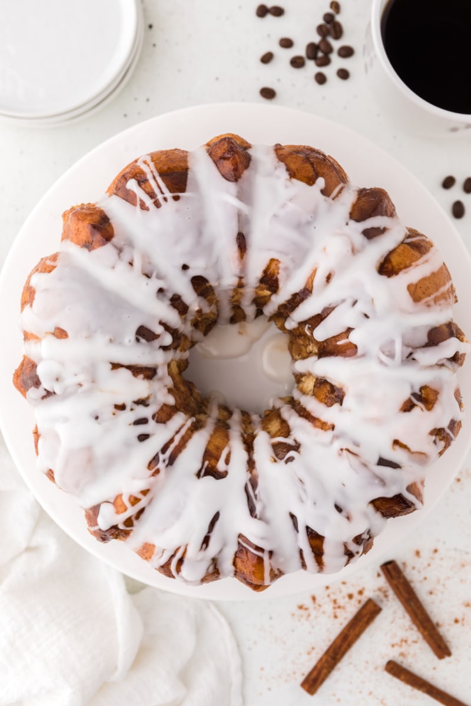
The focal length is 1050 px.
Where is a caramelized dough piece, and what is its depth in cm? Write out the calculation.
Pixel: (165, 172)
Edge pixels: (109, 194), (187, 163)
Size in pixels = √((187 - 109)² + (194 - 163)²) = 84 px
Physical size ≈ 4.3 cm
Depth = focal length · physical size / size in pixels = 1050 · 4.3 / 84 = 53.8 cm
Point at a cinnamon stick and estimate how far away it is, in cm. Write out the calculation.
Pixel: (340, 646)
Edge pixels: (305, 690), (375, 603)
Size in pixels = √((375 - 305)² + (690 - 603)²) = 112 px
Physical size ≈ 7.3 cm
Depth = focal length · physical size / size in pixels = 1050 · 7.3 / 112 = 68.4 cm
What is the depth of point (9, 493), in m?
0.664
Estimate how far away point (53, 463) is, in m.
0.542
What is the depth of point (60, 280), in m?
0.535
